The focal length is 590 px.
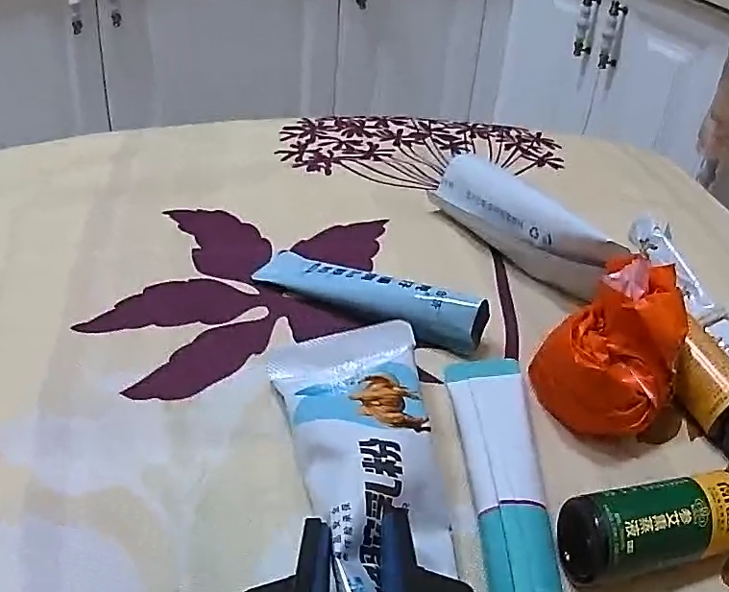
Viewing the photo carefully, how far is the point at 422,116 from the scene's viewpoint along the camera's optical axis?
1208 millimetres

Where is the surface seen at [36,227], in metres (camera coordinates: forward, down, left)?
(0.247, -0.037, 0.153)

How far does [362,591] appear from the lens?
0.11 meters

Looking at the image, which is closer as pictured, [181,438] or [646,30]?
[181,438]

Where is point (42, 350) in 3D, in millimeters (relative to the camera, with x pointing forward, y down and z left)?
(182, 16, 111)

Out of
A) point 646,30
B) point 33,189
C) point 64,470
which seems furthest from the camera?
point 646,30

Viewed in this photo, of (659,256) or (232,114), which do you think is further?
(232,114)

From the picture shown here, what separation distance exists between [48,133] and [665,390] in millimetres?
1139

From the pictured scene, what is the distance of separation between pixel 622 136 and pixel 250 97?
67.6cm

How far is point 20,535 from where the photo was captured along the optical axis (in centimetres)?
12.7

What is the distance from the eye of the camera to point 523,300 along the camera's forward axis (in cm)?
22.2

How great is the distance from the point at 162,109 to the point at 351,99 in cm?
36.9

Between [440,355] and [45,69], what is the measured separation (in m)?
1.05

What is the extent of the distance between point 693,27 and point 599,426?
74.5 centimetres

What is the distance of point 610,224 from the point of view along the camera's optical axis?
0.906 feet

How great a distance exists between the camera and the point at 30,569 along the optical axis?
0.12 meters

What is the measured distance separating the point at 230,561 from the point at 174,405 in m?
0.06

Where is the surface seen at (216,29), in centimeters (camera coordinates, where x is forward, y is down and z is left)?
(98.1, -49.8, 26.3)

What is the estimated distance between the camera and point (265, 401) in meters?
0.17

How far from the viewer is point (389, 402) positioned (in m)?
0.15

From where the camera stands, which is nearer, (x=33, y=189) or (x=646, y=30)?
(x=33, y=189)

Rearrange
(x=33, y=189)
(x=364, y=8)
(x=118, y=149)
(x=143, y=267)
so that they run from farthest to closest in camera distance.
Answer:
(x=364, y=8)
(x=118, y=149)
(x=33, y=189)
(x=143, y=267)

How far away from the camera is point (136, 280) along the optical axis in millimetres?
216
